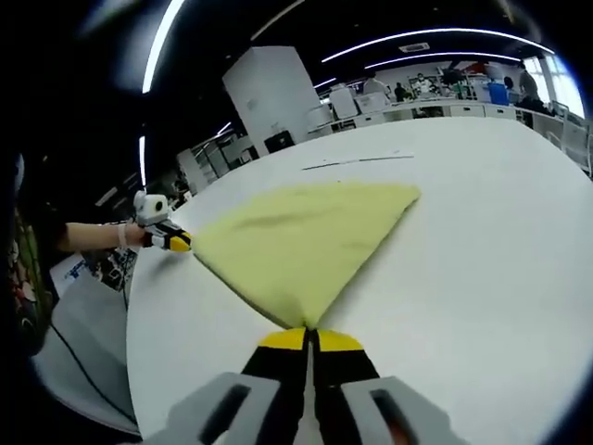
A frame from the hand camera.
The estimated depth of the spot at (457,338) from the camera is 75mm.
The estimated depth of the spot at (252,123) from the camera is 2765mm.
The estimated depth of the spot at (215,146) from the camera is 4961mm.
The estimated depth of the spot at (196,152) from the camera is 4927mm.
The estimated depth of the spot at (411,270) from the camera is 130mm.
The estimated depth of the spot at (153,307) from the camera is 233mm.
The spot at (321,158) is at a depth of 535mm.
